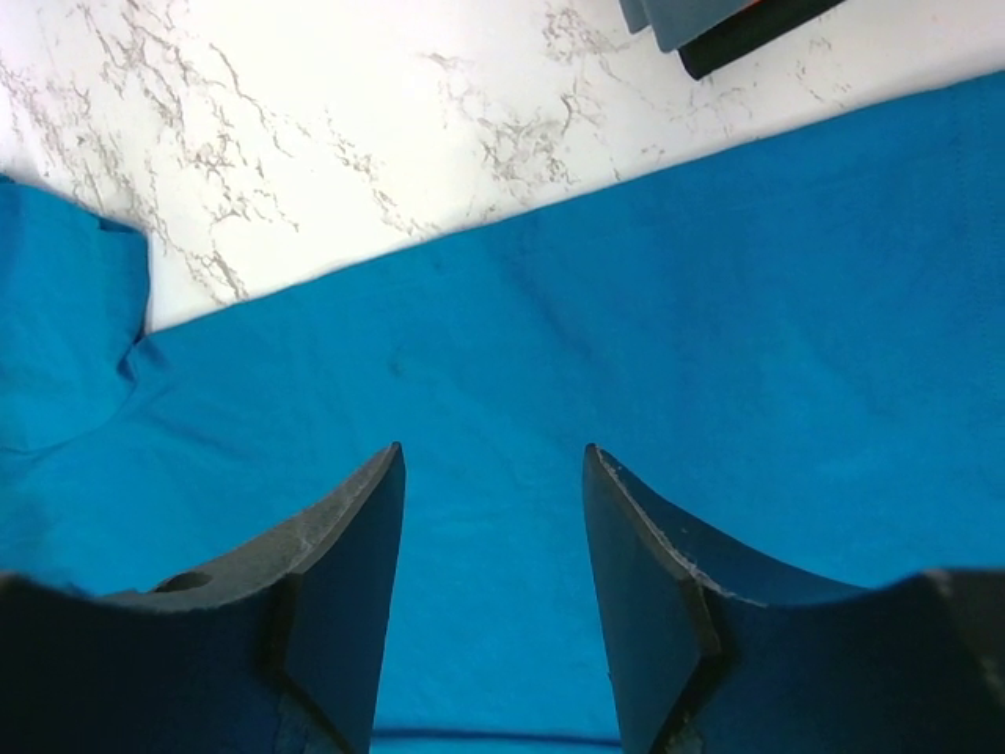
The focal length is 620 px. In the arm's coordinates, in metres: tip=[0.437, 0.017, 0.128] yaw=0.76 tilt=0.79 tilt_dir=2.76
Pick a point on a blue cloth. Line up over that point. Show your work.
Blue cloth: at (765, 321)
Where the gripper would land: (600, 387)
Error right in the image ≈ 0.062 m
Error up in the image ≈ 0.028 m
Image right, in the arm's axes = (cos(yaw), sin(yaw)) = (cos(0.76), sin(0.76)) = (0.725, 0.689)
Image up, in the arm's axes = (-sin(yaw), cos(yaw)) = (-0.689, 0.725)
Move = error right * image right + error up * image up = 0.062 * (0.725, 0.689) + 0.028 * (-0.689, 0.725) = (0.026, 0.063) m
New position = tip + move = (0.437, 0.017) + (0.026, 0.063) = (0.463, 0.080) m
Length of the move = sqrt(0.026^2 + 0.063^2) = 0.068 m
Lined up before moving (within 0.02 m)? 0.068 >= 0.02, so no
